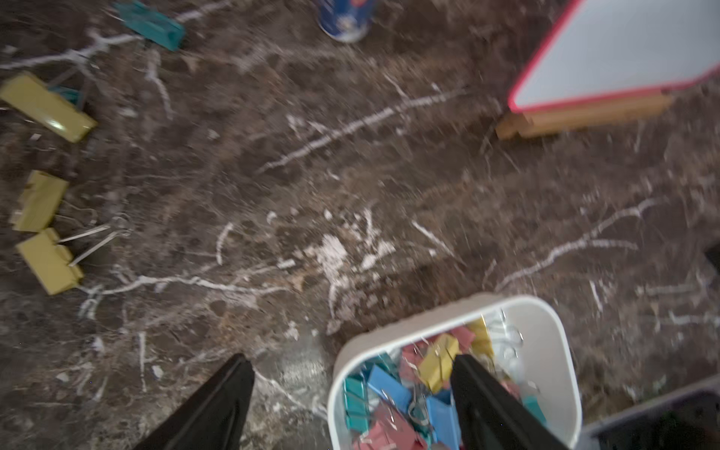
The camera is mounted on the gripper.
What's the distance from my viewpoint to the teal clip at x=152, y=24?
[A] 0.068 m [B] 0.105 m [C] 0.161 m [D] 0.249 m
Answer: [D]
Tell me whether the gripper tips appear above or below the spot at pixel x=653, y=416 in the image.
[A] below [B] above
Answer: [B]
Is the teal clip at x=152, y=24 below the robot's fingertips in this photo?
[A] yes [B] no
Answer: [B]
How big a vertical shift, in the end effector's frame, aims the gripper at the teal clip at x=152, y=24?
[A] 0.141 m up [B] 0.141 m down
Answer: [A]
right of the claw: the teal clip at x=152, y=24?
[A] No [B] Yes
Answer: [A]
